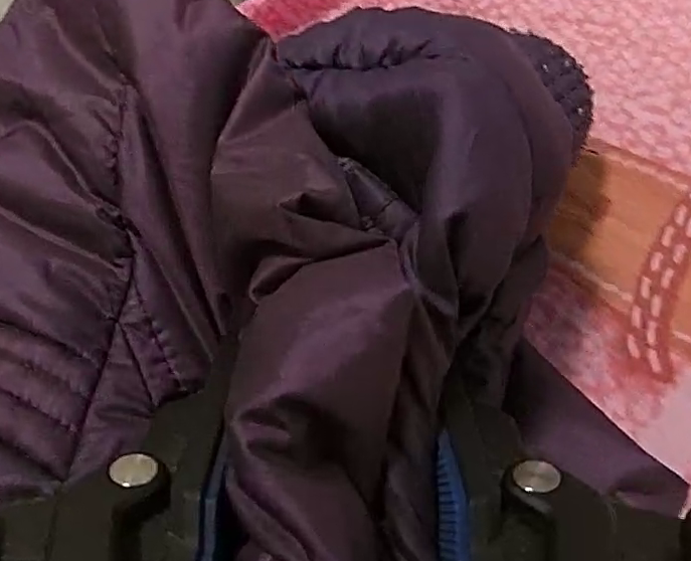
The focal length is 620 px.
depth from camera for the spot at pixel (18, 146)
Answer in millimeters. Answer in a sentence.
The spot at pixel (18, 146) appears at a camera distance of 148 mm.
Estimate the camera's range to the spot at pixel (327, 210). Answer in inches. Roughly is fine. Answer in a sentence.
Looking through the camera, the spot at pixel (327, 210) is about 5 in away.
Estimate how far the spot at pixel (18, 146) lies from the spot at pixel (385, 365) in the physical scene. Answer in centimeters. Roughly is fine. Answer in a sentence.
The 3D distance between the spot at pixel (385, 365) and the spot at pixel (18, 146) comes to 12 cm.
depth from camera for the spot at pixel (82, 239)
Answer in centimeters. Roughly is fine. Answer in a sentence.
Looking through the camera, the spot at pixel (82, 239) is about 14 cm away.
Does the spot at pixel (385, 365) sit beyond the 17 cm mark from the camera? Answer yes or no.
No.
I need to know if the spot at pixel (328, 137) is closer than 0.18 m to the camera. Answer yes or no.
Yes.
